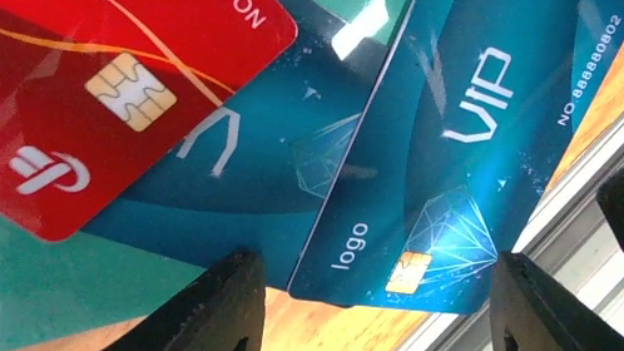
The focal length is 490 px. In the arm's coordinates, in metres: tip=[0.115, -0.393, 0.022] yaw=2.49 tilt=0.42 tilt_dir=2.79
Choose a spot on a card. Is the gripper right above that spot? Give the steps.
Card: at (505, 47)
Spot straight below the gripper: (359, 251)
Gap right in the image ≈ 0.031 m
Gap up in the image ≈ 0.041 m
Image right, in the arm's axes = (cos(yaw), sin(yaw)) = (cos(2.49), sin(2.49)) = (-0.795, 0.606)
Image up, in the arm's axes = (-sin(yaw), cos(yaw)) = (-0.606, -0.795)
Move = gap right * image right + gap up * image up = 0.031 * (-0.795, 0.606) + 0.041 * (-0.606, -0.795) = (-0.049, -0.014) m
Target = tip + move = (0.115, -0.393) + (-0.049, -0.014) = (0.066, -0.407) m
Length of the move = sqrt((-0.049)^2 + (-0.014)^2) = 0.051 m
Lined up (within 0.02 m)? 0.051 >= 0.02, so no
